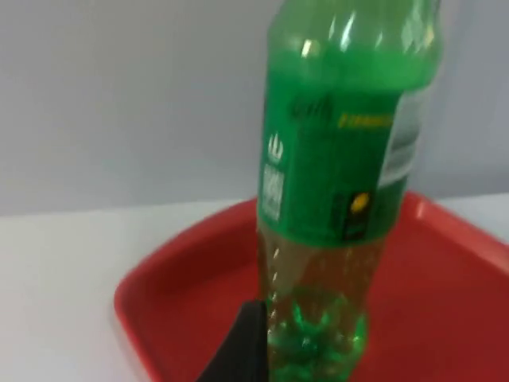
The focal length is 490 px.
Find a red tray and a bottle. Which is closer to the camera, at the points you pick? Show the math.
Red tray: at (439, 298), depth ≈ 31.2 cm
Bottle: at (354, 63), depth ≈ 15.6 cm
Compare the depths: 15.6 < 31.2
Closer to the camera: bottle
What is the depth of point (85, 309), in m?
0.288
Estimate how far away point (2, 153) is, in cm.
33.0
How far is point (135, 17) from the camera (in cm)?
30.3
